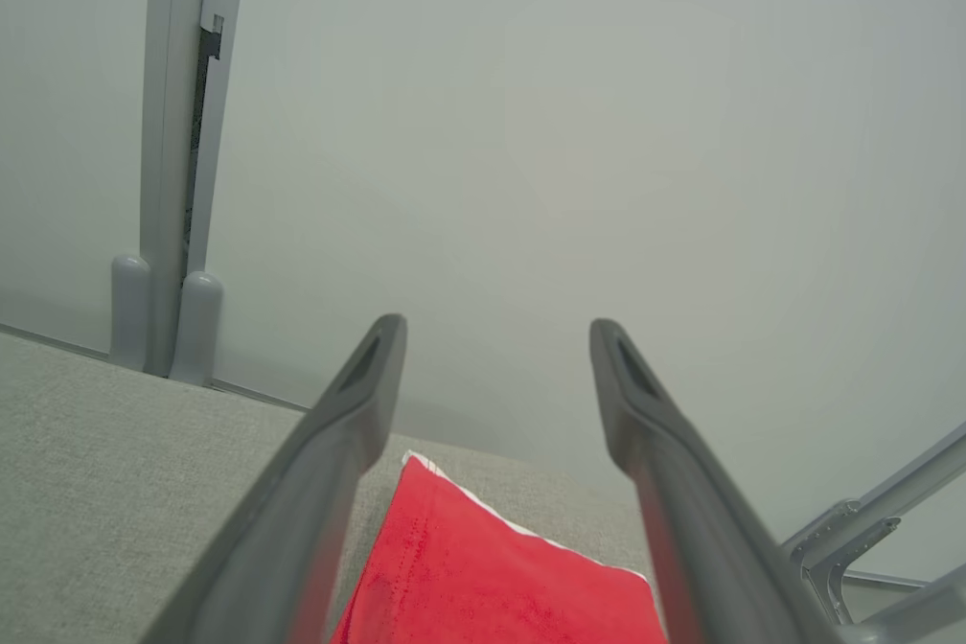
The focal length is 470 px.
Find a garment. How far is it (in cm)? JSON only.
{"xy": [469, 588], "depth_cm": 19.2}
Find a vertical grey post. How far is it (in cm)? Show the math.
Location: (157, 202)
Edge pixels: (141, 168), (189, 170)
Apparent size = √((189 - 141)² + (170 - 168)²) = 48 px
Real size ≈ 4.3 cm
Depth = focal length · real size / apparent size = 470 · 4.3 / 48 = 42.1 cm
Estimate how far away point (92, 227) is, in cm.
44.4
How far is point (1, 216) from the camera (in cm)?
42.9
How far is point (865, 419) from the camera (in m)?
0.659
